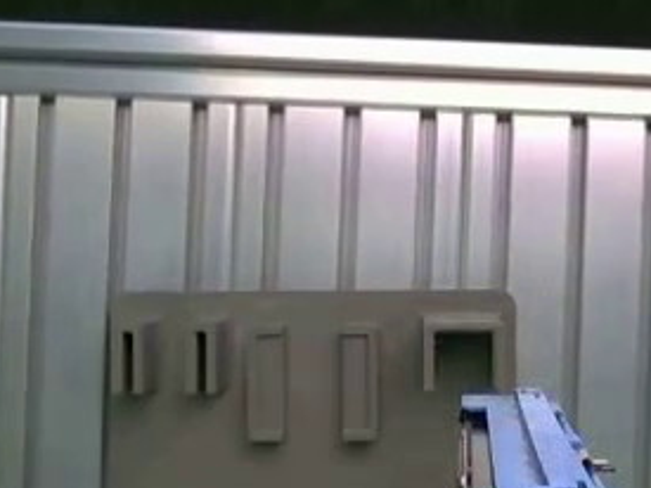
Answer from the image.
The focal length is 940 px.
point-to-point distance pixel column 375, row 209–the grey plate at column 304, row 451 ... 13 cm.
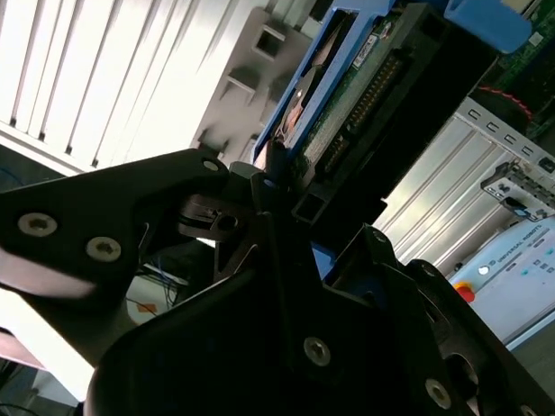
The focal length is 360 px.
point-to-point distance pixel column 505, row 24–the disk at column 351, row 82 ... 5 cm.
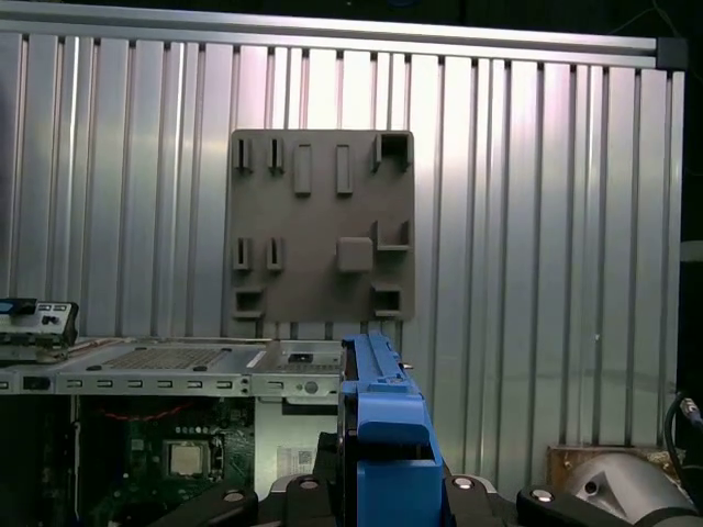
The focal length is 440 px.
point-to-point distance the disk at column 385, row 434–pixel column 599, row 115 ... 54 cm.
